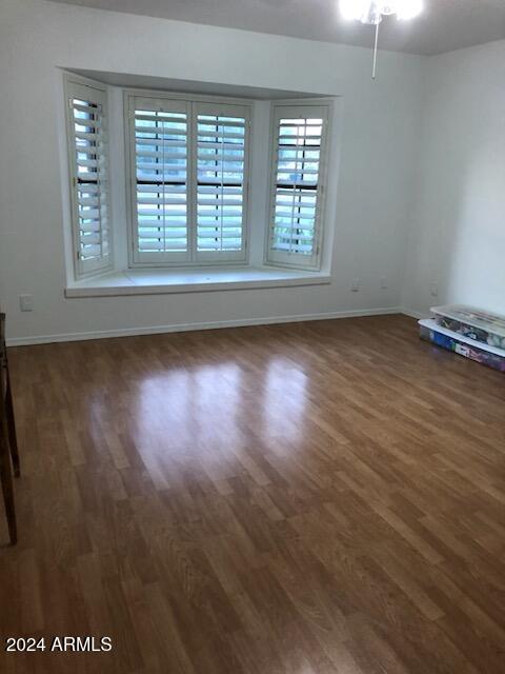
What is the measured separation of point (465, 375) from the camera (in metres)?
4.02

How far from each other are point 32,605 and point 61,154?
3375 millimetres

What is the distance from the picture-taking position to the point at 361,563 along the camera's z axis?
2014 millimetres

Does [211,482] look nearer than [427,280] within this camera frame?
Yes

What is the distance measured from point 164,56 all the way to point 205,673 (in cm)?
416

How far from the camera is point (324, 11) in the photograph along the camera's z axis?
3727mm

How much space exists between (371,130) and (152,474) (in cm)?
403

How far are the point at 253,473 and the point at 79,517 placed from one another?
825 millimetres

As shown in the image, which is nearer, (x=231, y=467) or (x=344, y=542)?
(x=344, y=542)

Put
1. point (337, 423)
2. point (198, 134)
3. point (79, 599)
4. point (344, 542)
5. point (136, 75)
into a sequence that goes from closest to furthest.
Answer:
point (79, 599)
point (344, 542)
point (337, 423)
point (136, 75)
point (198, 134)

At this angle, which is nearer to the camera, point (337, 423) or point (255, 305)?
point (337, 423)

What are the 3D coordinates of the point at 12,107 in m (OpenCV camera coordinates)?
(-1.75, -1.67, 3.84)

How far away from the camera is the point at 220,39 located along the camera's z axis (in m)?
4.27

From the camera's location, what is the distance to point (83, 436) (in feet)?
9.46

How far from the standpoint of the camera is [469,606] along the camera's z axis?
1.83m

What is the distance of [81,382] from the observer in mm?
3605

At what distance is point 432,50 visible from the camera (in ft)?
15.8

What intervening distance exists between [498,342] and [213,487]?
279 centimetres

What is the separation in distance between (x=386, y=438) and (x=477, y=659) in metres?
1.44

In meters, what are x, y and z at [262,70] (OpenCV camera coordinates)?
(0.09, -2.27, 4.48)

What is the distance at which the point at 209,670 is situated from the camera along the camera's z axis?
5.12 ft

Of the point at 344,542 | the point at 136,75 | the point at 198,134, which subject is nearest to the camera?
the point at 344,542

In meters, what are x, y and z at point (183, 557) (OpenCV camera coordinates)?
(-0.26, 0.84, 2.01)
